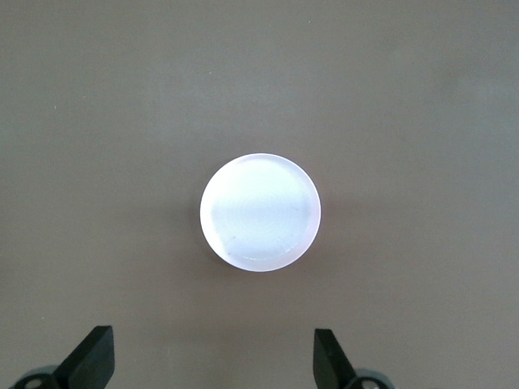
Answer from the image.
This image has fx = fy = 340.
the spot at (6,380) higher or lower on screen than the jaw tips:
lower
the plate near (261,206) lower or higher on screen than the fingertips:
higher
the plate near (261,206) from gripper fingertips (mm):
380
